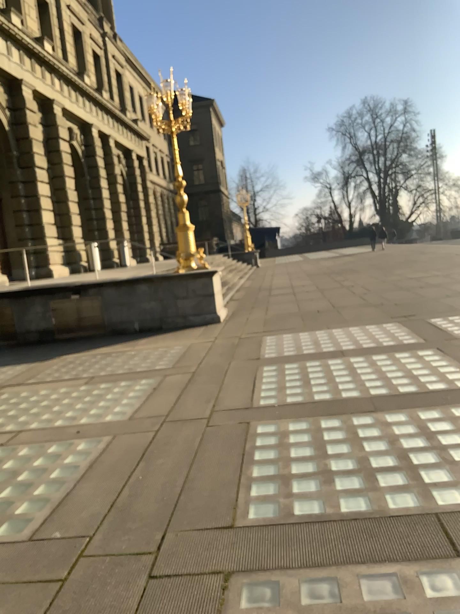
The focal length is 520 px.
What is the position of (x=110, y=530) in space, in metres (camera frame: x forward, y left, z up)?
(3.02, 0.70, -1.35)

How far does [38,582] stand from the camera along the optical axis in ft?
8.53

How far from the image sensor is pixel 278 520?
2.91m

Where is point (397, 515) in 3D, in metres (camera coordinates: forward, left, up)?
(2.82, -0.92, -1.18)

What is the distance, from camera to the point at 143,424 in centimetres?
472

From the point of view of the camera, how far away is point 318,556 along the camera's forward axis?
254 centimetres

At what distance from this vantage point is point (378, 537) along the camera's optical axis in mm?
2646

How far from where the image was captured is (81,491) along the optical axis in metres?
3.55

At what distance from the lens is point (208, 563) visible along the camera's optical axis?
8.50ft

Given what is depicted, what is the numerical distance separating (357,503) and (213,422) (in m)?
1.80

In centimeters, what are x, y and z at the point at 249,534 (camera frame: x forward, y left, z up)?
(280, -11, -127)

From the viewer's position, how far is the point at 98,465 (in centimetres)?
395

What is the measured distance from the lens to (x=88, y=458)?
4.11m

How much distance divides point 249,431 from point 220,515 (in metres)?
1.25
